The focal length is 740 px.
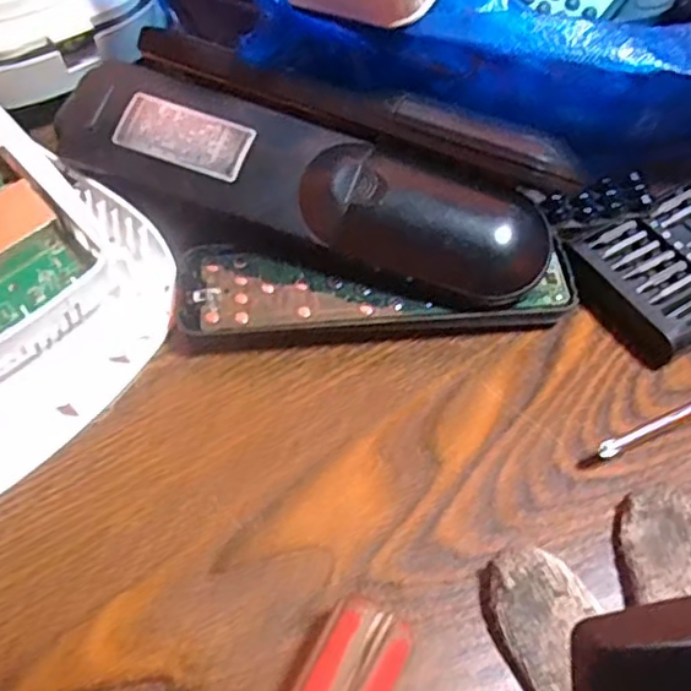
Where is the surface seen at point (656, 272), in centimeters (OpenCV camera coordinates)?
(12.7, -3.0, 30.1)

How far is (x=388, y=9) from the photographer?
0.30 meters

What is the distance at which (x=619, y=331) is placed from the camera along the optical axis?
0.980 ft

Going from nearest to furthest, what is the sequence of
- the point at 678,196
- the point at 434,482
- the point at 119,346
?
the point at 434,482 → the point at 119,346 → the point at 678,196

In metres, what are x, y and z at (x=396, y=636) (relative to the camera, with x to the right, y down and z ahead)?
(0.015, 0.084, 0.212)

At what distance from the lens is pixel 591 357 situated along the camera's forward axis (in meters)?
0.29

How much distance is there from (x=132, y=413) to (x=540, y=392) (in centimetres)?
15.5

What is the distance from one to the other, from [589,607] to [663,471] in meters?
0.06

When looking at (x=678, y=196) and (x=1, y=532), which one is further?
(x=678, y=196)

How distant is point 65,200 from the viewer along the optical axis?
28.1 centimetres

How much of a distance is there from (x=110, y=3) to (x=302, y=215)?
6.17 inches

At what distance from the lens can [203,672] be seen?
0.23 m

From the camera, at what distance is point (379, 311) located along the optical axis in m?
0.29

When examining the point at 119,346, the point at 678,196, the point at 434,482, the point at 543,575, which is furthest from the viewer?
the point at 678,196

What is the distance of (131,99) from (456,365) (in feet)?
0.55

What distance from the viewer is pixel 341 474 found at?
0.26 metres

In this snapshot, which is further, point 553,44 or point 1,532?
point 553,44

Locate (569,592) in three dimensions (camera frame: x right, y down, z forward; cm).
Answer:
(7.1, 7.8, 23.4)

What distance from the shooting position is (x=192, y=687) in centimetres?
22.3

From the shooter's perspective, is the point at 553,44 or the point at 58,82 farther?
the point at 58,82

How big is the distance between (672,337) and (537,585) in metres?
0.11

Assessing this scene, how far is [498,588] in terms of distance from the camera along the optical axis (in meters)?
0.23

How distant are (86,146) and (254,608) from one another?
19.0 centimetres
